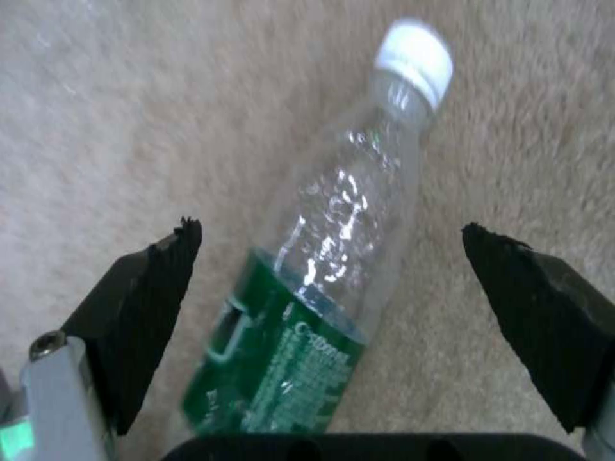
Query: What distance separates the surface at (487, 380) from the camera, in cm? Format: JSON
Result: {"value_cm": 15.0}
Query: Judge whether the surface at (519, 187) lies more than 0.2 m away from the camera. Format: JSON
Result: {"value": false}
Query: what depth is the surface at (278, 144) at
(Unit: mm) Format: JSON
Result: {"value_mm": 171}
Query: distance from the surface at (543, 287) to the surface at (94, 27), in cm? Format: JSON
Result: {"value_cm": 25.2}
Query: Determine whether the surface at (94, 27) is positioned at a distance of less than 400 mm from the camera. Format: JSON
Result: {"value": true}
